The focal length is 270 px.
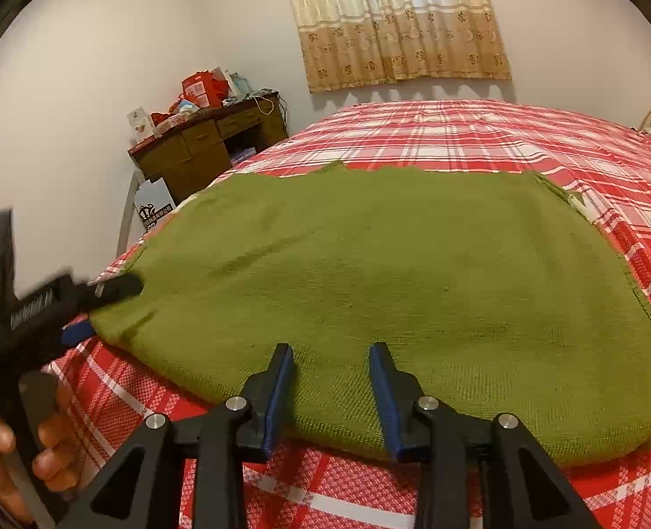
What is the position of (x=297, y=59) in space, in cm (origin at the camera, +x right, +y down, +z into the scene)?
(-21.7, -155.5, 164.3)

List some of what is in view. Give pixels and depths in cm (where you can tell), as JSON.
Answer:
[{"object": "red plaid bedspread", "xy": [460, 134], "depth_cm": 39.2}, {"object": "curtained window", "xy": [397, 26]}]

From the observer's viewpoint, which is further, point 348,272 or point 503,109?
point 503,109

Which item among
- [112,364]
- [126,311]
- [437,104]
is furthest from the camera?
[437,104]

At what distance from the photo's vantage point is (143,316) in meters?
0.15

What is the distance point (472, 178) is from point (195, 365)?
0.25 metres

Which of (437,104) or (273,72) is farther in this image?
(273,72)

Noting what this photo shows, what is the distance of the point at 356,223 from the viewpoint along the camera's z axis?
0.18 m

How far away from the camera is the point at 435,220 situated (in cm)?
16.6

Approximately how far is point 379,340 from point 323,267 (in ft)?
0.18

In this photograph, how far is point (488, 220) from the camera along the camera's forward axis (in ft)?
0.51

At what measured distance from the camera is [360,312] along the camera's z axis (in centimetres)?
12.5

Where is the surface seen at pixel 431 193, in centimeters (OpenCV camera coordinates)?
(8.2, -5.6, 19.7)

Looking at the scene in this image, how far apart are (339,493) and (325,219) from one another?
16.8cm

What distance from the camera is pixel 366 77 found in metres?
1.54

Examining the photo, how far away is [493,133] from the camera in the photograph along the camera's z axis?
37.6cm

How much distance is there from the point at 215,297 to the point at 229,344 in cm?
4.0

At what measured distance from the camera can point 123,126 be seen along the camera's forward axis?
1.24m
